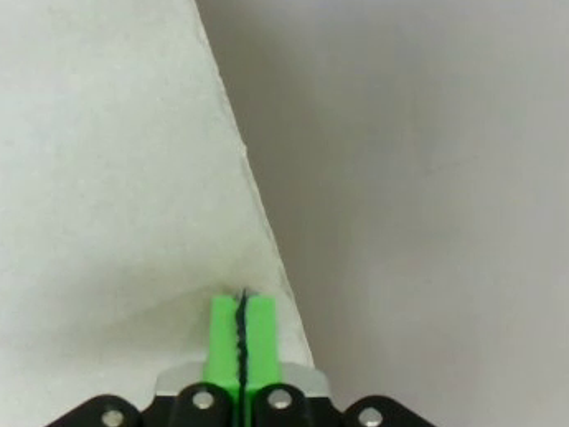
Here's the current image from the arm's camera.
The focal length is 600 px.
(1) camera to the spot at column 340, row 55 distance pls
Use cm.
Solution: Estimated at 20.0 cm.
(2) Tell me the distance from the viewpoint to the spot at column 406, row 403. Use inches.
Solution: About 10.5 in.
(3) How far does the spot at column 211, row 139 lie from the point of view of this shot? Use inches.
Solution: 5.3 in.
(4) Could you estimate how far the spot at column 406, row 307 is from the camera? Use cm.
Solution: Around 24.4 cm.
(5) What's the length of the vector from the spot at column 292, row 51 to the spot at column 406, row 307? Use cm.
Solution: Around 11.6 cm, point to point.
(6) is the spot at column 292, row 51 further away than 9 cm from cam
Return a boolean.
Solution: True
